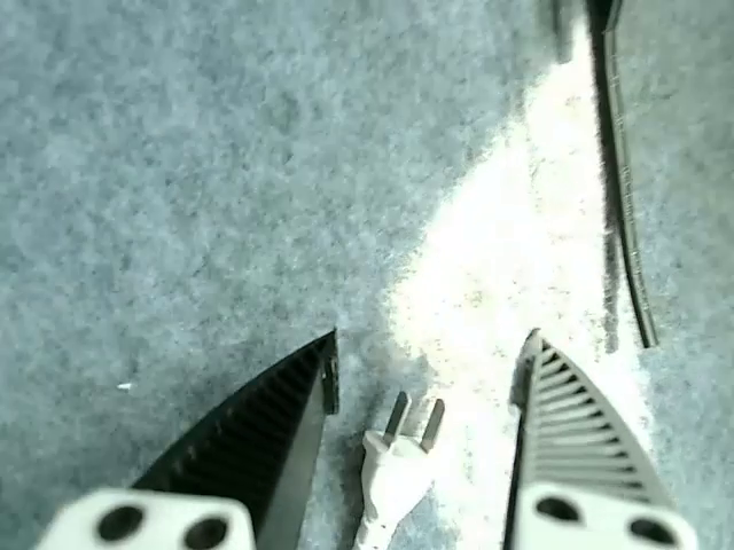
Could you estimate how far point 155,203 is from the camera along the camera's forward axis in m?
0.12

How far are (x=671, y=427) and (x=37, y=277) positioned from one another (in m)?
0.20

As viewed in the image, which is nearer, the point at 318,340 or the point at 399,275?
the point at 318,340

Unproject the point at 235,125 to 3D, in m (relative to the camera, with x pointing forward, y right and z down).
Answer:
(0.127, -0.032, -0.037)

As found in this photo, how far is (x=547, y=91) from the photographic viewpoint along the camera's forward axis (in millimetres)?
148

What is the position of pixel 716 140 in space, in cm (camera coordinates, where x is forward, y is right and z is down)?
(16.6, 11.2, -4.3)

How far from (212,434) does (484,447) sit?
9.7cm

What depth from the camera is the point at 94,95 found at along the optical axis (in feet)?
0.39

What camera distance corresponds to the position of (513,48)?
0.470ft

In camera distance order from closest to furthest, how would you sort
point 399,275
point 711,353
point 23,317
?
point 23,317, point 399,275, point 711,353

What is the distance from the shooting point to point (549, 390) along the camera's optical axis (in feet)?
0.34

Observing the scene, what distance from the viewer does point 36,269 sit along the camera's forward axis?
120mm

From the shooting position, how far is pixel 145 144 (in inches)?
4.80

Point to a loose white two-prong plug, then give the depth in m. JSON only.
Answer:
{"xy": [395, 455], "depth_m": 0.149}

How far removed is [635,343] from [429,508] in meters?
0.09

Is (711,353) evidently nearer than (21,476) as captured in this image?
No

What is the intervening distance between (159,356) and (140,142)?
0.05 metres

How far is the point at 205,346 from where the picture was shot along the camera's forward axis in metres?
0.13
